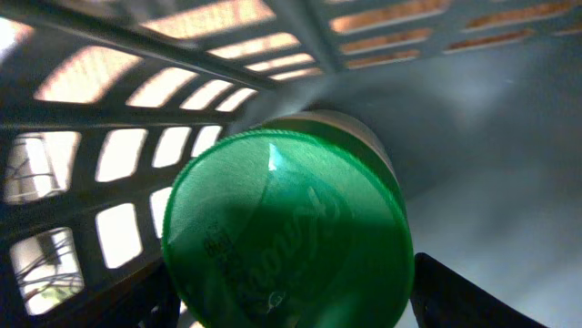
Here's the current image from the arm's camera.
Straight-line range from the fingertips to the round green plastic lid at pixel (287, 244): 0.9 inches.
